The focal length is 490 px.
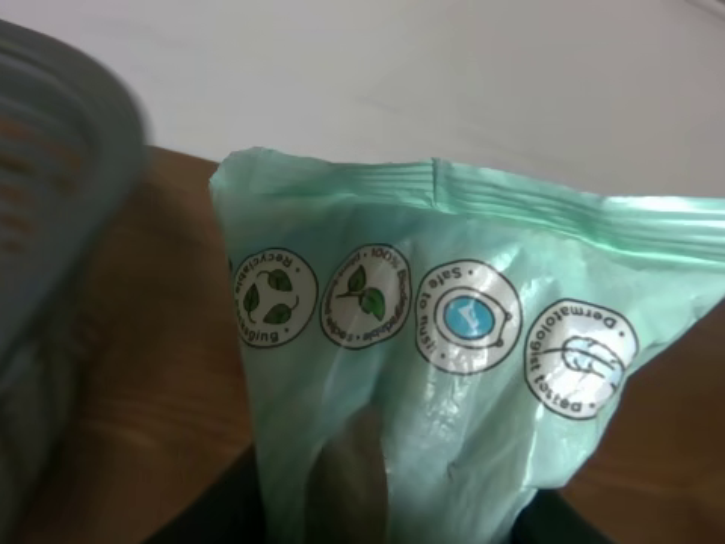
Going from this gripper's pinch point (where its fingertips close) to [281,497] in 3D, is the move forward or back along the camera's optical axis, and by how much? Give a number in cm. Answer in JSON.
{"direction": "back", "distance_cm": 2.8}

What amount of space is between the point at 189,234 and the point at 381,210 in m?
0.485

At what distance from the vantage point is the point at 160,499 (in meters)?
0.373

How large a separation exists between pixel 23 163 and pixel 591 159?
22.30 inches

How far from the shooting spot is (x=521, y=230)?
76mm

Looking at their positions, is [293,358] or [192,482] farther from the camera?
[192,482]

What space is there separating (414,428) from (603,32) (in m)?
0.530

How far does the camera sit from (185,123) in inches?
21.03

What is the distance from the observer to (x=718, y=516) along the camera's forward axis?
21.30 inches

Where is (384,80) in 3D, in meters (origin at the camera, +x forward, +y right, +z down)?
(0.500, 0.023, -0.195)

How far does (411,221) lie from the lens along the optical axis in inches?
3.03

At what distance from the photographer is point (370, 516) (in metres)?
0.063

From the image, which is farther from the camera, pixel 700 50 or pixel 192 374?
pixel 700 50

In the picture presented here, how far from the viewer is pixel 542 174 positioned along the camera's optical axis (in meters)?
0.601

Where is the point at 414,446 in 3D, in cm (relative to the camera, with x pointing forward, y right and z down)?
(6.4, 0.7, 2.3)

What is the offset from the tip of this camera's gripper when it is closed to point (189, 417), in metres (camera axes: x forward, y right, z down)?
(0.321, -0.147, 0.089)

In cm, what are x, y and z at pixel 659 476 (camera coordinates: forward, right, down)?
(54.7, 33.9, 23.4)

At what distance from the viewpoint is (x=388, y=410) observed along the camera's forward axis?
67 millimetres

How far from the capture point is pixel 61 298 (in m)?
0.163

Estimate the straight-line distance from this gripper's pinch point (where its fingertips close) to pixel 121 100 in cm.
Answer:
18.7

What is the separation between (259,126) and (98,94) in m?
0.340

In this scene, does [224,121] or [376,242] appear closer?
[376,242]

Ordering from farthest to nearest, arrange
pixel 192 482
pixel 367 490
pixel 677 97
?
pixel 677 97
pixel 192 482
pixel 367 490

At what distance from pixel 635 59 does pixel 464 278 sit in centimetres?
54.2

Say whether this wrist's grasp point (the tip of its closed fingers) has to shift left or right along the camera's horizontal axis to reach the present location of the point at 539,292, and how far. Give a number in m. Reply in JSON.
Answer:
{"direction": "right", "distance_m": 0.024}

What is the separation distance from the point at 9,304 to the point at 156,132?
445mm

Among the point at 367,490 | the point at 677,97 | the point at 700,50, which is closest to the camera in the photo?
the point at 367,490
